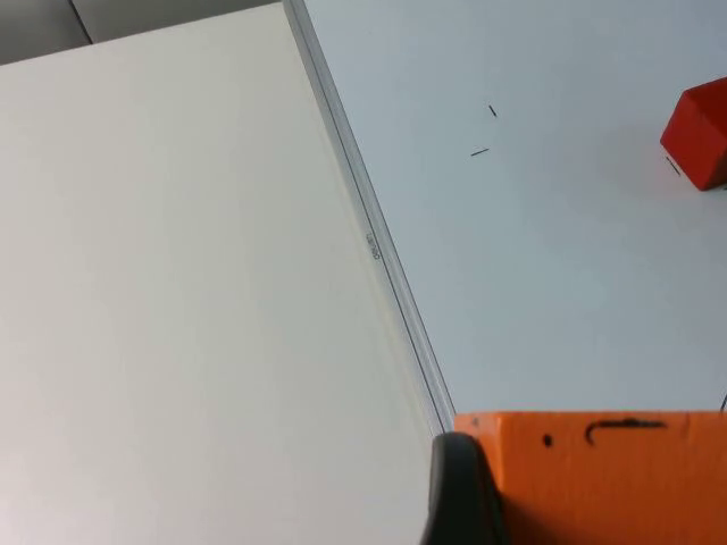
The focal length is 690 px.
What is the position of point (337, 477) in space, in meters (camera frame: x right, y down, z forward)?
(-0.017, 0.112, 0.406)

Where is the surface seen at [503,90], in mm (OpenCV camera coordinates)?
(106, -151, 544)

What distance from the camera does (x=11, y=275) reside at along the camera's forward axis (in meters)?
0.495

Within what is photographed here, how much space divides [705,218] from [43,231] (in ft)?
1.526

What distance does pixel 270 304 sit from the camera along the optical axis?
1.535ft

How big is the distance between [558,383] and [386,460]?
0.369 feet

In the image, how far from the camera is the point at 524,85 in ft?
1.786

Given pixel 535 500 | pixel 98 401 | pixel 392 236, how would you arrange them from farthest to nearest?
pixel 392 236 → pixel 98 401 → pixel 535 500

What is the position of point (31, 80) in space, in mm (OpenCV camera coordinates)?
(-285, -174, 597)

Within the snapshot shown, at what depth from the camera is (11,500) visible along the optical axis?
41.2 centimetres

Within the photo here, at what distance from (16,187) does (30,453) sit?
218mm

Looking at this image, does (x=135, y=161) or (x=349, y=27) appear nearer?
(x=135, y=161)

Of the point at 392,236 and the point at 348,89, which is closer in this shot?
the point at 392,236

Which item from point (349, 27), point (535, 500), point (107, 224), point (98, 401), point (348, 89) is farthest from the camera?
point (349, 27)

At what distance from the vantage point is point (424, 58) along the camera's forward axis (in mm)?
567

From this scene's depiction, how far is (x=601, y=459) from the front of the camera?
10.3 centimetres

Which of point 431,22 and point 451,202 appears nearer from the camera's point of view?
point 451,202

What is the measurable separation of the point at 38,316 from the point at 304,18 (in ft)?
1.077

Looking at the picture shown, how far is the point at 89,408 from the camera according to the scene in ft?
1.439

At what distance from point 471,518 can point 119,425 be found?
387 mm

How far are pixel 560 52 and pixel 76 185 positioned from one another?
0.391m

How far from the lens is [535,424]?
0.343ft

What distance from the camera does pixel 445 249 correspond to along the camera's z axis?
1.553 ft
